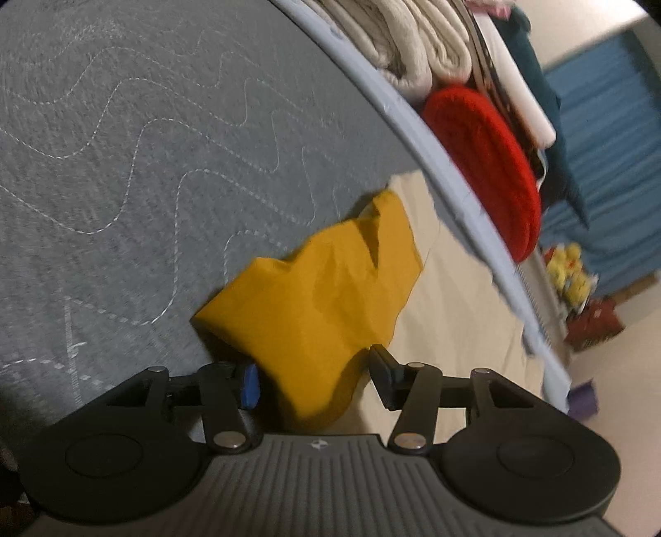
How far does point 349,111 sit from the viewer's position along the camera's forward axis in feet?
1.602

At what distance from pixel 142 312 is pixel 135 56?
24.4 centimetres

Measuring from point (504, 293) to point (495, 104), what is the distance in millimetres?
592

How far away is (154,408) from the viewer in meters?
0.066

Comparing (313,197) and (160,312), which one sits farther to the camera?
(313,197)

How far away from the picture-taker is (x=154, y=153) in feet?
0.578

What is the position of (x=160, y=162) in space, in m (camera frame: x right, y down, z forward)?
(-0.112, -0.076, 0.178)

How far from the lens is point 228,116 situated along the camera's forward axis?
249mm

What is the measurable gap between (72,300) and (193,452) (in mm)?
112

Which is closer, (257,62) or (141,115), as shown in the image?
(141,115)

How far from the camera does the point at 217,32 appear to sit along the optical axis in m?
0.303

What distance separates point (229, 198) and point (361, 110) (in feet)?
1.464

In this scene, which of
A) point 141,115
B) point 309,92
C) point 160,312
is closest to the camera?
point 160,312

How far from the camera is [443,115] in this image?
743 mm

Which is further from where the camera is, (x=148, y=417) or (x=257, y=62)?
(x=257, y=62)

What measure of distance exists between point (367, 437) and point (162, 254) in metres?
0.148

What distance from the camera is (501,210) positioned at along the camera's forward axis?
797 mm

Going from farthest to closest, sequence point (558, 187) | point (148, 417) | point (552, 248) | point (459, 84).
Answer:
point (552, 248), point (558, 187), point (459, 84), point (148, 417)

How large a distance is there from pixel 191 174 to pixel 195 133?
0.047 meters

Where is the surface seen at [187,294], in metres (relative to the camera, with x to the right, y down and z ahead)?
(-0.077, 0.011, 0.160)

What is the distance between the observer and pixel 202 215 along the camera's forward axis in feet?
0.620

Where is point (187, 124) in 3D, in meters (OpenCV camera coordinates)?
(-0.111, -0.121, 0.209)

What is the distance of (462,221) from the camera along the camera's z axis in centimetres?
69.5
